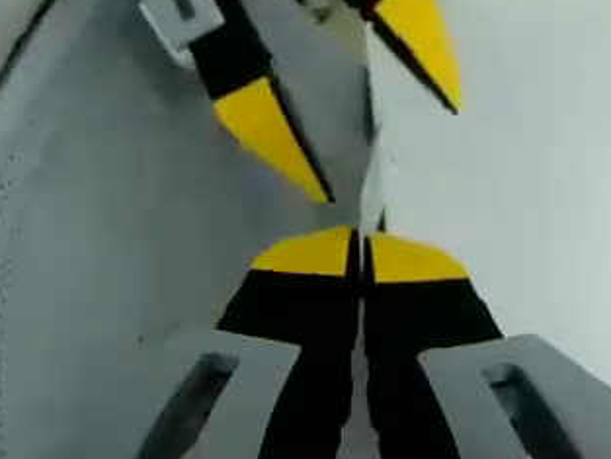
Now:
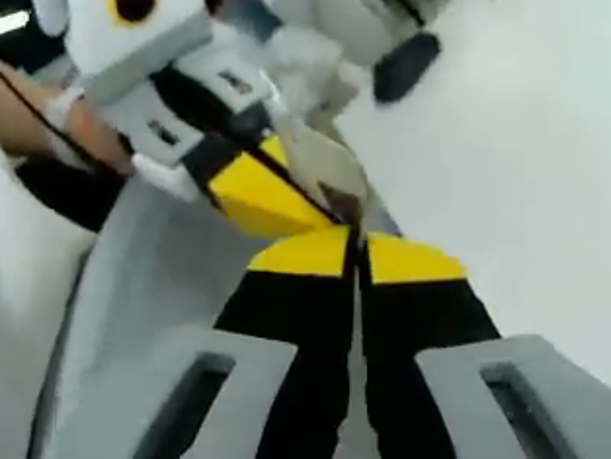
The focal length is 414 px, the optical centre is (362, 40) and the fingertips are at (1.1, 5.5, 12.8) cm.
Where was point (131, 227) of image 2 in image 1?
out of view
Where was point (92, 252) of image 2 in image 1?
out of view
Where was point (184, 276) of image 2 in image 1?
[144, 60]
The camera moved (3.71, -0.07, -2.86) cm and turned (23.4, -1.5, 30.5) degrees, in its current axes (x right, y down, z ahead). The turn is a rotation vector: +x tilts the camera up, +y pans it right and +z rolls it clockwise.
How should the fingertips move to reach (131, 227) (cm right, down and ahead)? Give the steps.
Match in image 1: out of view, so can't triangulate
Depth by eye ~ 20.1 cm
Right of the camera ~ -13.8 cm
Down from the camera ~ 11.2 cm
From the fingertips = (right, down, depth) - fingertips = (-13.8, 11.2, 20.1) - (1.1, 5.5, 12.8) = (-14.9, 5.7, 7.3) cm
Between the fingers? no
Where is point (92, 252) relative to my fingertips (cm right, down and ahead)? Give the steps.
Match in image 1: out of view, so can't triangulate
Depth by eye ~ 17.5 cm
Right of the camera ~ -15.3 cm
Down from the camera ~ 12.0 cm
From the fingertips = (right, down, depth) - fingertips = (-15.3, 12.0, 17.5) - (1.1, 5.5, 12.8) = (-16.4, 6.5, 4.7) cm
Between the fingers? no
